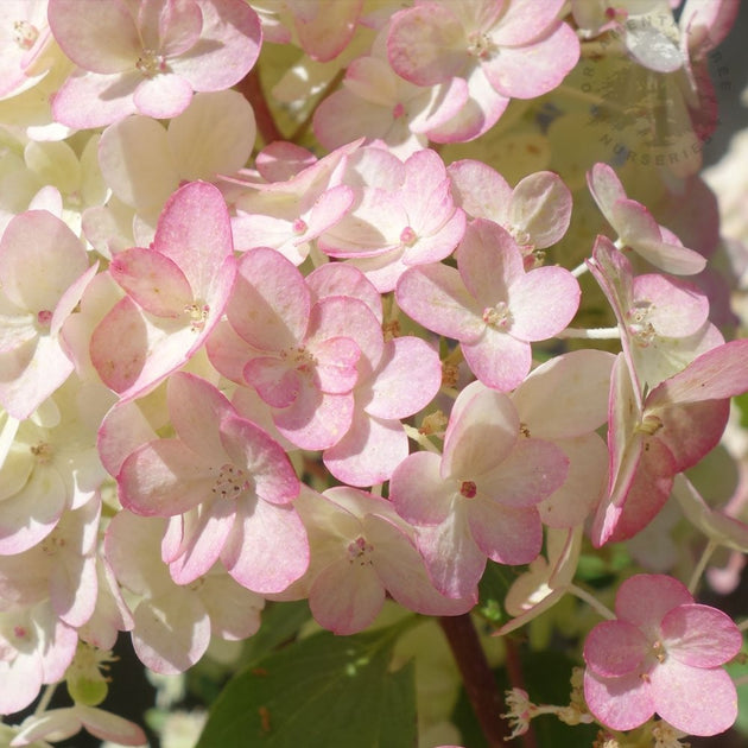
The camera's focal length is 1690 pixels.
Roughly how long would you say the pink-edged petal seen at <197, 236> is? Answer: 20 millimetres
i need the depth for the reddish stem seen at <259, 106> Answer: 305 millimetres
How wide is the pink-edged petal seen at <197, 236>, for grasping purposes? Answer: 11 millimetres
